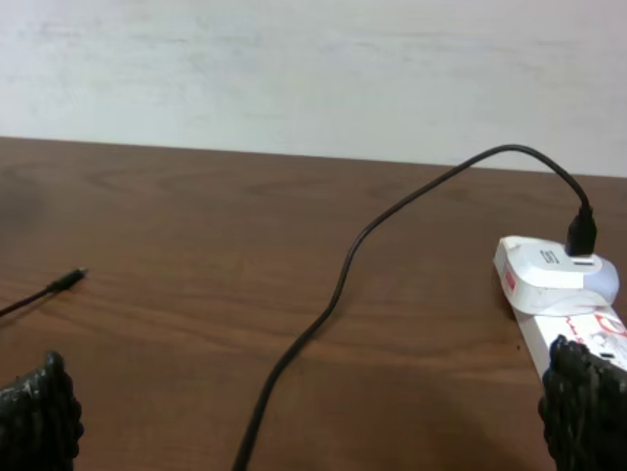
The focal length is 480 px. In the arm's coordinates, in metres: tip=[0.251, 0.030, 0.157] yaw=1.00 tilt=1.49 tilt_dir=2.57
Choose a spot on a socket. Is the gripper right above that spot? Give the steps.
Socket: at (567, 297)
Going straight down, the gripper lands: below the picture
Error right in the picture ≈ 0.177 m
Error up in the picture ≈ 0.186 m
Picture right, in the arm's axes = (cos(yaw), sin(yaw)) = (cos(1.00), sin(1.00)) = (0.540, 0.841)
Picture up, in the arm's axes = (-sin(yaw), cos(yaw)) = (-0.841, 0.540)
Move = error right × picture right + error up × picture up = 0.177 × (0.540, 0.841) + 0.186 × (-0.841, 0.540) = (-0.061, 0.249) m
New position = tip + move = (0.251, 0.030) + (-0.061, 0.249) = (0.190, 0.279) m
Length of the move = √((-0.061)² + 0.249²) = 0.256 m
Lined up (within 0.02 m)? 0.256 ≥ 0.02, so no
